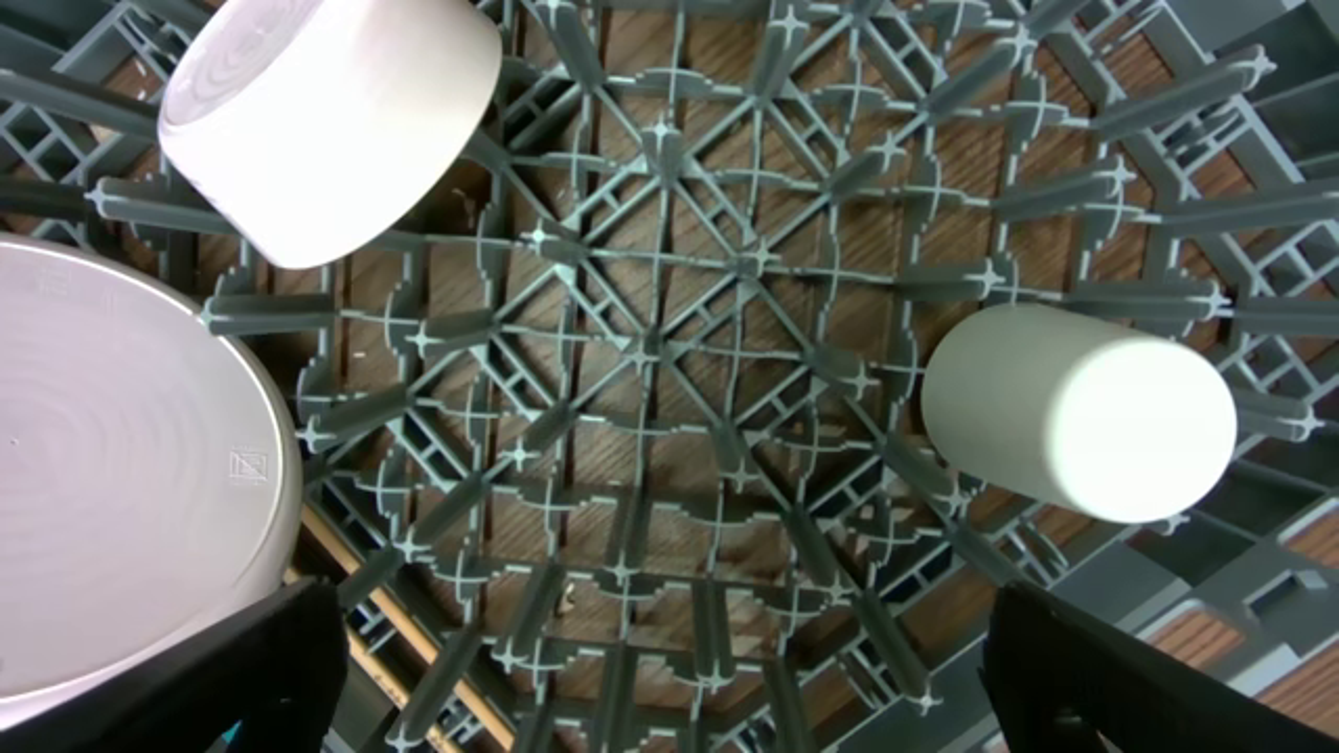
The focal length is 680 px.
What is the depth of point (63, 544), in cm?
20.3
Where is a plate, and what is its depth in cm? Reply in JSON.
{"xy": [116, 482], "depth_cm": 22.2}
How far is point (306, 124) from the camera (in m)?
0.19
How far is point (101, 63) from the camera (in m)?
0.30
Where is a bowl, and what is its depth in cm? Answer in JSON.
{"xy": [325, 116], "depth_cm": 19.5}
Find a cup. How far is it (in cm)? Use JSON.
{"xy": [1078, 408], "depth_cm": 20.6}
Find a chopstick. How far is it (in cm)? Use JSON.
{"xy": [421, 641], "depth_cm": 30.8}
